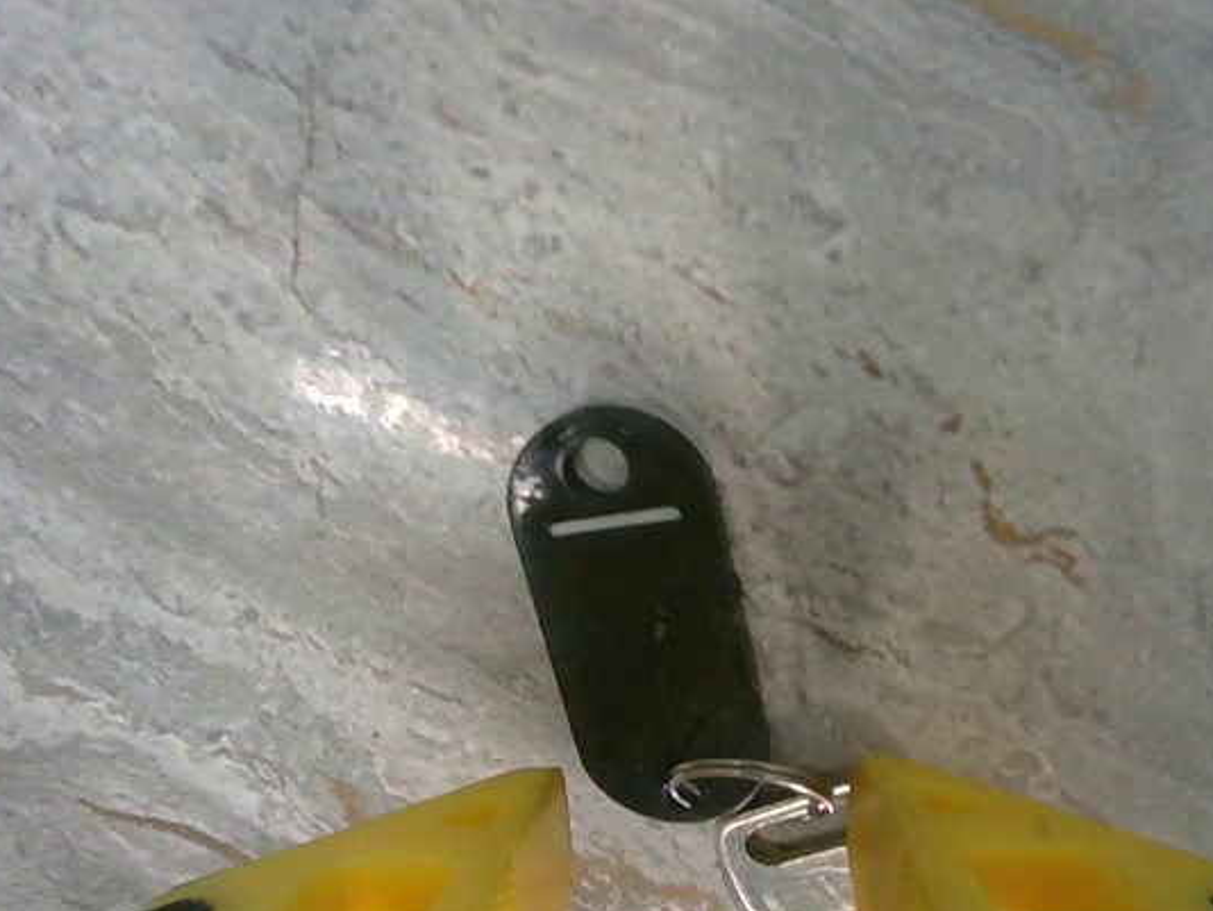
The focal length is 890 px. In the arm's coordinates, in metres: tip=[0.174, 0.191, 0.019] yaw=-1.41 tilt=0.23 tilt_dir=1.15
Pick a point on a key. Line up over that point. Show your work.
Key: pixel (771, 891)
Going straight down, the gripper lands at: (718, 774)
Offset right in the picture ≈ 0.006 m
Offset up in the picture ≈ -0.019 m
Picture right, in the arm's axes = (cos(yaw), sin(yaw)) = (cos(-1.41), sin(-1.41)) = (0.160, -0.987)
Picture up, in the arm's axes = (-sin(yaw), cos(yaw)) = (0.987, 0.160)
Move = offset right × picture right + offset up × picture up = 0.006 × (0.160, -0.987) + (-0.019) × (0.987, 0.160) = (-0.018, -0.009) m
Goal = tip + move = (0.174, 0.191) + (-0.018, -0.009) = (0.156, 0.182) m
Length of the move = √((-0.018)² + (-0.009)²) = 0.02012 m
Lined up before moving (within 0.02 m)? 0.02012 ≥ 0.02, so no
